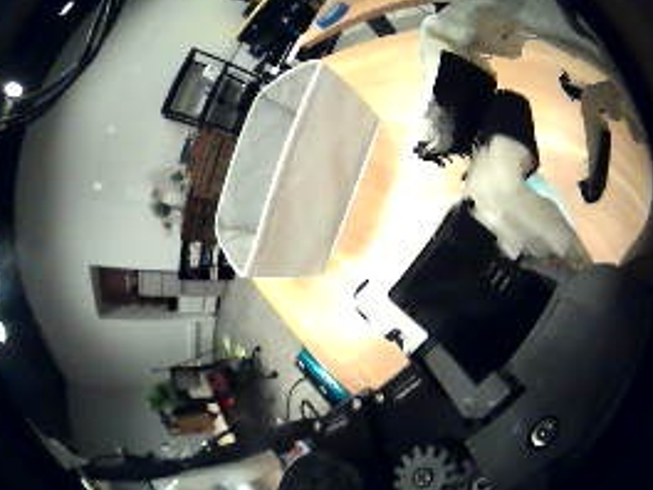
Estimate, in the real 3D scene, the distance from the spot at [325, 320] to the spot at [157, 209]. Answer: 248.7 cm
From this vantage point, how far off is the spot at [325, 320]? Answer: 34.8 cm
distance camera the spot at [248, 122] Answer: 34.0 cm
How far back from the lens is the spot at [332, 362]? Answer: 32.7 cm
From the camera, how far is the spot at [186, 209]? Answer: 180.0 cm
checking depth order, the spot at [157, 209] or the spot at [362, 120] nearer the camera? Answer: the spot at [362, 120]
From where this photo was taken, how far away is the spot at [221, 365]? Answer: 171.1 cm
